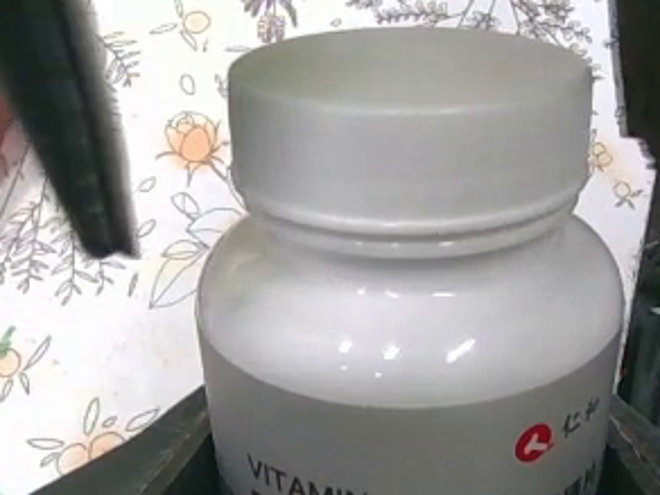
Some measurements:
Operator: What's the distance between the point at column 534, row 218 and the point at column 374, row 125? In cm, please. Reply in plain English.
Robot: Best guess: 2 cm.
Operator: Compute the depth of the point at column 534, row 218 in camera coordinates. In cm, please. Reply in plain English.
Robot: Estimated at 9 cm.
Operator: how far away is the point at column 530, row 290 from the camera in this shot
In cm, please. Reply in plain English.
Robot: It's about 9 cm away.
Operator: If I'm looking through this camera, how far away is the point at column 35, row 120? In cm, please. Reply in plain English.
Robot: Close to 8 cm.
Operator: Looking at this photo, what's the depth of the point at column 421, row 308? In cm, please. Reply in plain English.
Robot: Roughly 9 cm from the viewpoint.
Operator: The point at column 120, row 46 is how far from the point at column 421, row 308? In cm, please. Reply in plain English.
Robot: Just about 25 cm.
